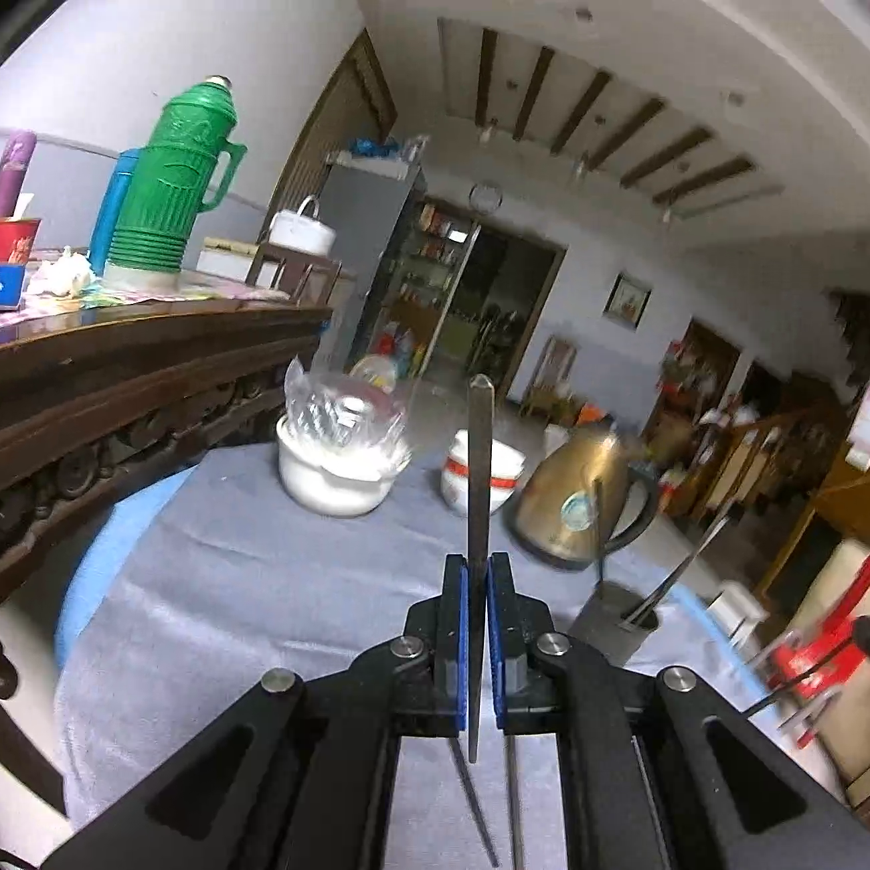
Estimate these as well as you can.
The brass kettle has a width of 208 mm.
The distance from the carved dark wooden rail located at (x=208, y=361) to the brass kettle located at (x=550, y=518) is 528 mm.
From where the picture was taken, the grey utensil cup is about 354 mm away.
Along the camera's viewing axis, the brass kettle is 581 mm out.
The carved dark wooden rail located at (x=208, y=361) is at a depth of 461 mm.
